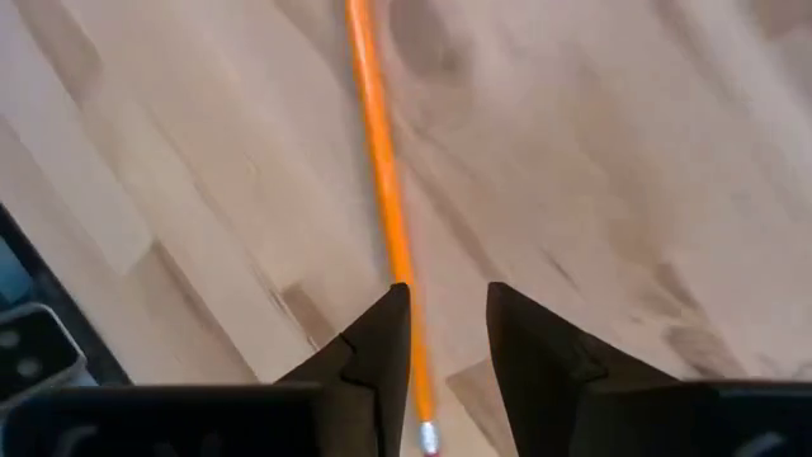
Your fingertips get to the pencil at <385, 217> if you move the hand two centimetres left, one centimetre up and four centimetres forward.
